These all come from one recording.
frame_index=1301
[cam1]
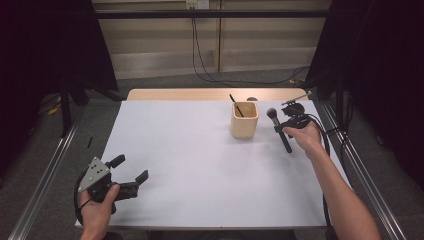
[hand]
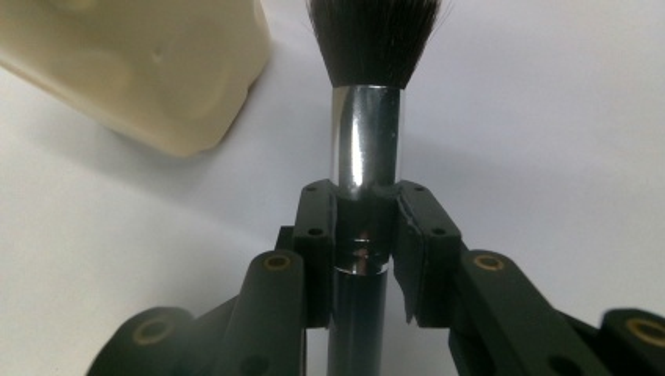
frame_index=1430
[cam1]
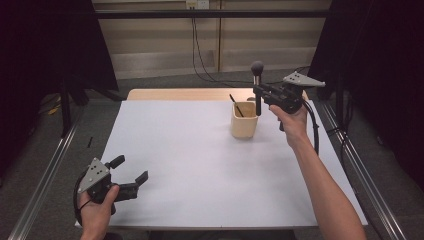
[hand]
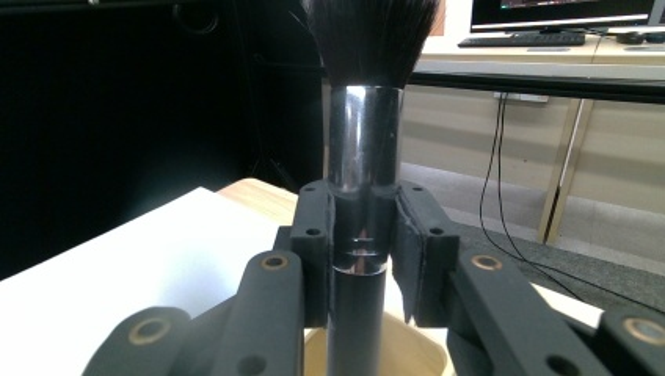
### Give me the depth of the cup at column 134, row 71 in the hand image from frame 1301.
9.9cm.

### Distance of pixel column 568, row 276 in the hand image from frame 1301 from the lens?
14.6cm.

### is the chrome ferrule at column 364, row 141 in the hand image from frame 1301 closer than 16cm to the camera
Yes.

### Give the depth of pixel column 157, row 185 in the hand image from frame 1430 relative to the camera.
119.0cm.

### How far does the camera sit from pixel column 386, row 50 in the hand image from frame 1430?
8.1cm.

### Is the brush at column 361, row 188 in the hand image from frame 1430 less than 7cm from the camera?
No.

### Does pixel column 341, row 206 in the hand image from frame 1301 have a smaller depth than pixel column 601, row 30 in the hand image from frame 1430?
Yes.

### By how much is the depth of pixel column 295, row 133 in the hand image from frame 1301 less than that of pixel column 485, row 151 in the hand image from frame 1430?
116.3cm.

